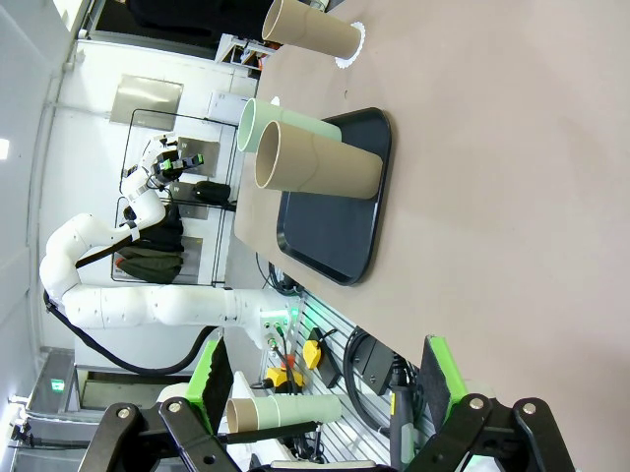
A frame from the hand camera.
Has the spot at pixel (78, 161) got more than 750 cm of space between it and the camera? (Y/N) N.
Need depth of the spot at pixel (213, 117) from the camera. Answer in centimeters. 380.7 cm.
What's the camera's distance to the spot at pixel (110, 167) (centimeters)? 358.2 cm.
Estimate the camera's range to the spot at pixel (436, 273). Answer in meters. 0.378 m.
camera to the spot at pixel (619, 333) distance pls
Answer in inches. 7.6 in.
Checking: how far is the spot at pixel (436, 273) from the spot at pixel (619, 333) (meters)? 0.212 m.
